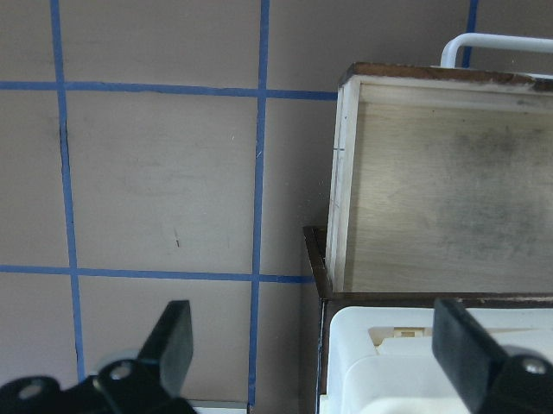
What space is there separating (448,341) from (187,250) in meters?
0.430

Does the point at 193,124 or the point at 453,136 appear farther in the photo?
the point at 193,124

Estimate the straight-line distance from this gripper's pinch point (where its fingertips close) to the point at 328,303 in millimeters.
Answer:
153

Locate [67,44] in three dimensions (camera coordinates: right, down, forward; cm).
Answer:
(-25.0, -18.8, 46.7)

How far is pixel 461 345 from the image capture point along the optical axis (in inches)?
4.77

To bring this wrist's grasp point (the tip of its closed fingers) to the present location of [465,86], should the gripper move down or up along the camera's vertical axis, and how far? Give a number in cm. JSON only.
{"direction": "up", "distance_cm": 13.1}

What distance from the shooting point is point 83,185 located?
503mm

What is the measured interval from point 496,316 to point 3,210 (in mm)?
559

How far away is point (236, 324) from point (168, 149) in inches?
9.76

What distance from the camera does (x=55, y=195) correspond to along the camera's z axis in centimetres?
50.6

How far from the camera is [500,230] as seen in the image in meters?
0.390

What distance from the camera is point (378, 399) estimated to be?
0.223 m

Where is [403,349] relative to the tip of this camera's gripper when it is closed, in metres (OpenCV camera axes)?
(0.066, 0.054, 0.101)

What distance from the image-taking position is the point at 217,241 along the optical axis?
0.521 m

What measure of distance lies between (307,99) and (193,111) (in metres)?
0.136

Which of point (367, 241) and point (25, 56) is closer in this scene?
point (367, 241)

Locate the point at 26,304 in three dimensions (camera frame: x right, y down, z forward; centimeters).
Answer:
(-34.4, 13.3, 53.8)

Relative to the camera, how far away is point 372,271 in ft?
1.294

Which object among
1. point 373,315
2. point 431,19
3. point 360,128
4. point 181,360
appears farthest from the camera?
point 431,19

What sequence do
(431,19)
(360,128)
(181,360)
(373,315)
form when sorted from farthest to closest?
1. (431,19)
2. (360,128)
3. (373,315)
4. (181,360)

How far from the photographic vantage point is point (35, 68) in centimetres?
47.3

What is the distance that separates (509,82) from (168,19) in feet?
1.189

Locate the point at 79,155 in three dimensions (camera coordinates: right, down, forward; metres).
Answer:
(-0.250, -0.062, 0.495)

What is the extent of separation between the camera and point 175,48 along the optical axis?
0.470 metres

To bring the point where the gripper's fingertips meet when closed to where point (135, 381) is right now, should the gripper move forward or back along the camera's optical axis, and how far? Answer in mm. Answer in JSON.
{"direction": "back", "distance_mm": 65}

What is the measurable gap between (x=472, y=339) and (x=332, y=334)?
199 millimetres
